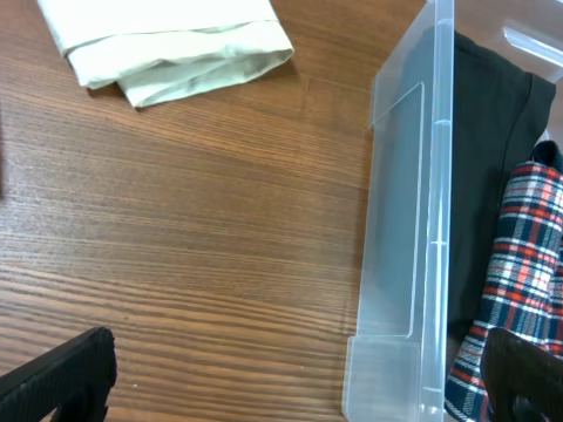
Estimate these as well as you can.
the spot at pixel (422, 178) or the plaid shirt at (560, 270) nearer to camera The spot at pixel (422, 178) sits closer.
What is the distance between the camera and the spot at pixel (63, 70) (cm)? Roughly 31.6 cm from the viewpoint.
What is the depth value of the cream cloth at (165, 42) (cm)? That's 30.0 cm.
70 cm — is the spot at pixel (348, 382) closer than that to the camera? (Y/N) Y
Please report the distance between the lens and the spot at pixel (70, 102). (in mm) It's roughly 312 mm from the lens.
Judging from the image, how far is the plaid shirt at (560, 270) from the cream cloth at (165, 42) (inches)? ~15.4 in
